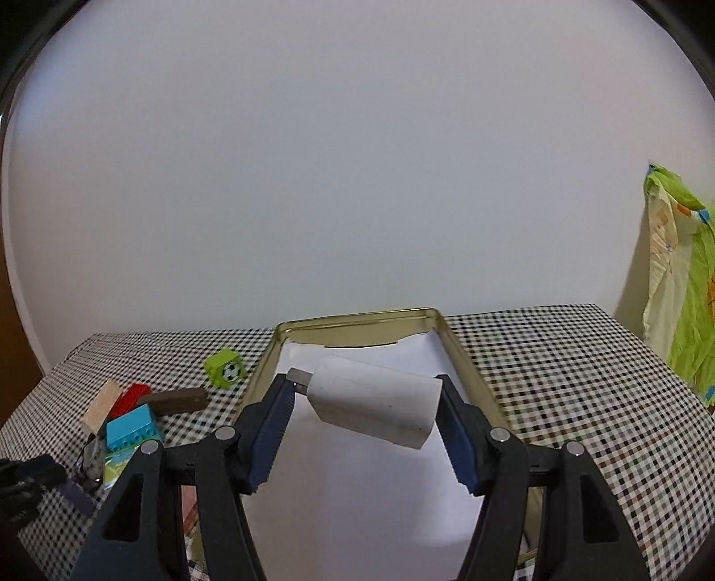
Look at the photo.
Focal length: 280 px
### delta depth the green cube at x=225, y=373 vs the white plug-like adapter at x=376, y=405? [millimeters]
about 196 millimeters

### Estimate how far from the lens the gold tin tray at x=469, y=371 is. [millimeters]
about 225 millimeters

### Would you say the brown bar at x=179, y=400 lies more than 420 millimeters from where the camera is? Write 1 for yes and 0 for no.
0

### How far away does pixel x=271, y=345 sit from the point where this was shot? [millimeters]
about 282 millimeters

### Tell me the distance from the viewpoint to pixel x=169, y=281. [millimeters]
about 426 millimeters

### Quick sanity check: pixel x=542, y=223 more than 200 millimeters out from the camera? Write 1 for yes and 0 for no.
1

